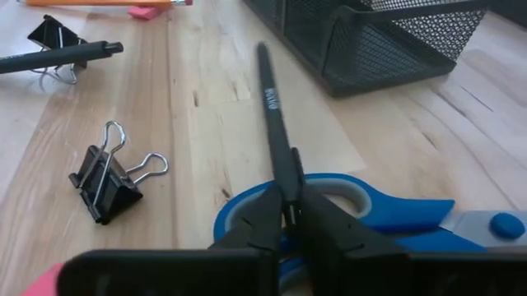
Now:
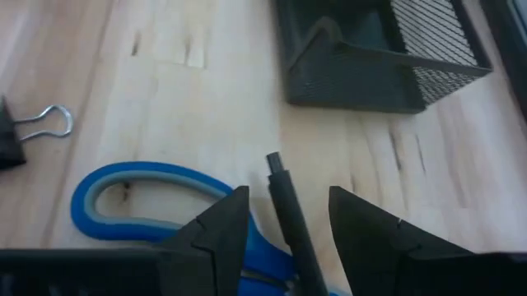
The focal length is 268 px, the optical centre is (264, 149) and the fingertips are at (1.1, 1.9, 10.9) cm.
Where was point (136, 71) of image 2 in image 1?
[202, 116]
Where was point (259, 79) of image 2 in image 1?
[300, 91]
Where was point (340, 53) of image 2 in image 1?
[358, 26]
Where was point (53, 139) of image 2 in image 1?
[157, 177]
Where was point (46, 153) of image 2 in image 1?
[155, 188]
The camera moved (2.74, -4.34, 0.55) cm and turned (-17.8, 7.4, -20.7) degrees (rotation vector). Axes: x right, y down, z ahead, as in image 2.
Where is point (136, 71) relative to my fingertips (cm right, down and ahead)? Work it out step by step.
Same point in image 1: (202, 116)
Lens distortion: small
Corrected for the turn = (202, 116) rotated by (17.8, -7.4, 20.7) degrees = (190, -7)
Parallax in y = -7 − 71 = -78 px
Pixels from centre = -7 − 149 = -156 px
Depth = (focal length × move down − pixels from centre × move ahead) ÷ parallax = (268 × (-4.34) − (-156) × 0.55) ÷ (-78) = (-1163.12 − (-85.8)) ÷ (-78) = -1077.32 ÷ (-78) = 13.8 cm
Right of the camera = (x − centre x) × depth ÷ focal length = (136 − 264) × 13.8 ÷ 268 = -6.6 cm
Down from the camera = (y − centre y) × depth ÷ focal length = (71 − 149) × 13.8 ÷ 268 = -4.0 cm
From the fingertips = (right, down, depth) − fingertips = (-6.6, -4.0, 13.8) − (1.1, 1.9, 10.9) = (-7.7, -5.9, 2.9) cm
Would the fingertips close on that exact spot? no
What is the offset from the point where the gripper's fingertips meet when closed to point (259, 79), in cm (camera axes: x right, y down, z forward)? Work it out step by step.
Same point in image 1: (300, 91)
Lens distortion: small
Corrected for the turn = (300, 91) rotated by (17.8, -7.4, 20.7) degrees = (304, 11)
Parallax in y = 11 − 79 = -68 px
Pixels from centre = 11 − 149 = -138 px
Depth = (focal length × move down − pixels from centre × move ahead) ÷ parallax = (268 × (-4.34) − (-138) × 0.55) ÷ (-68) = (-1163.12 − (-75.9)) ÷ (-68) = -1087.22 ÷ (-68) = 16.0 cm
Right of the camera = (x − centre x) × depth ÷ focal length = (259 − 264) × 16.0 ÷ 268 = -0.3 cm
Down from the camera = (y − centre y) × depth ÷ focal length = (79 − 149) × 16.0 ÷ 268 = -4.2 cm
From the fingertips = (right, down, depth) − fingertips = (-0.3, -4.2, 16.0) − (1.1, 1.9, 10.9) = (-1.4, -6.1, 5.1) cm
Would the fingertips close on that exact spot? no
